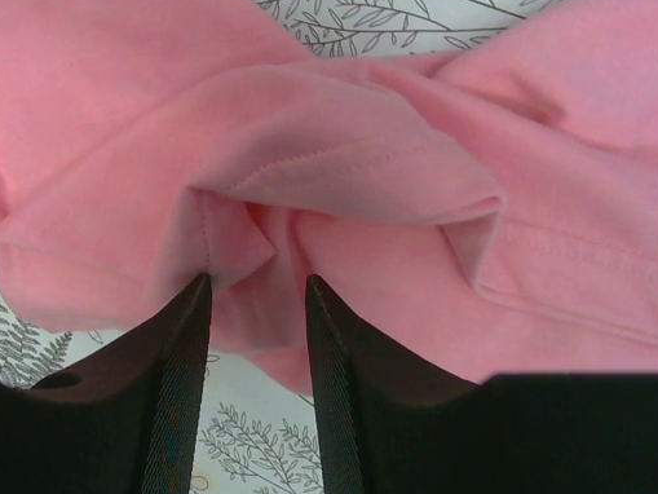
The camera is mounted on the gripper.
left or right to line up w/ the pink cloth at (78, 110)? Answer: left
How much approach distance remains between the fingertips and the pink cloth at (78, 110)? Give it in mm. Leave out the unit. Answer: 49
